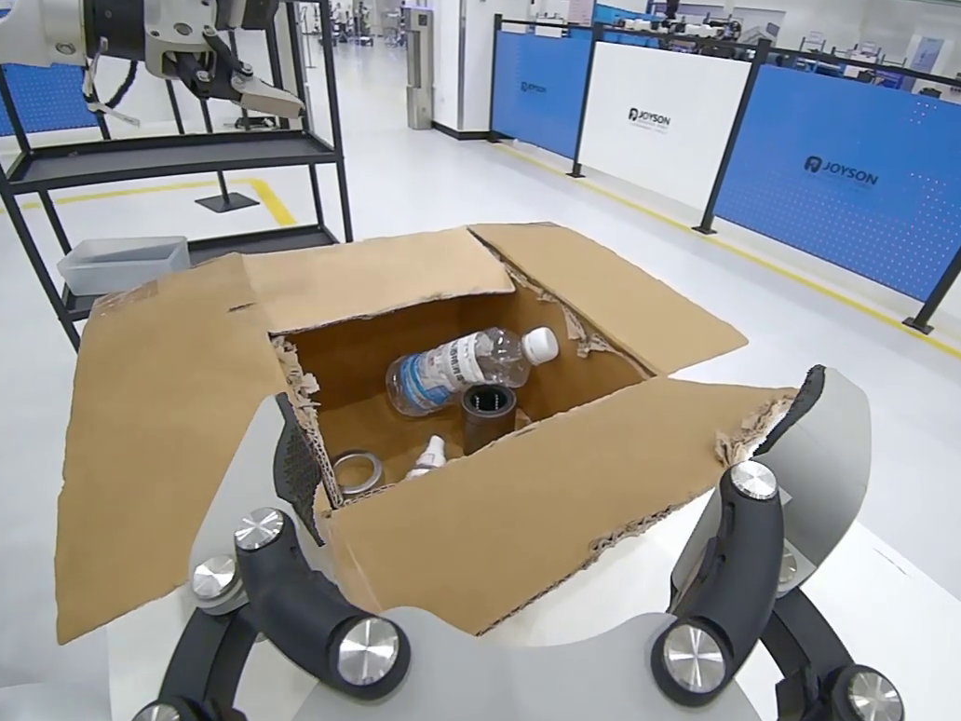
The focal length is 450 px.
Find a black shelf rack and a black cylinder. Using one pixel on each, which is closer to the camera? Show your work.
Black shelf rack: pixel (163, 151), depth ≈ 119.6 cm
Black cylinder: pixel (490, 420), depth ≈ 40.0 cm
Compare the depths: 40.0 < 119.6
Answer: black cylinder
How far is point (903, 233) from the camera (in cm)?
230.3
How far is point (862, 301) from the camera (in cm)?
255.3
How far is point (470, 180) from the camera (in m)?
3.39
